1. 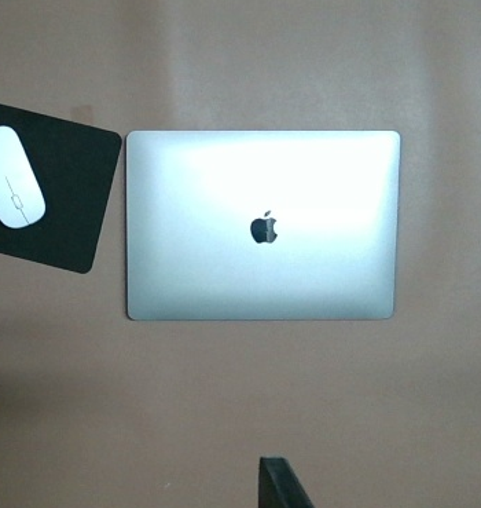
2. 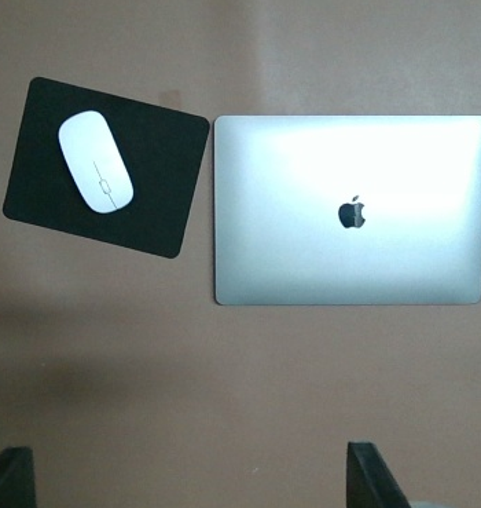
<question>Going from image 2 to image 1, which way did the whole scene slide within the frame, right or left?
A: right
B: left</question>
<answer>B</answer>
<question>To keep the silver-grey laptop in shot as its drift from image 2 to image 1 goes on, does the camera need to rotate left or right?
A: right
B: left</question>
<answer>B</answer>
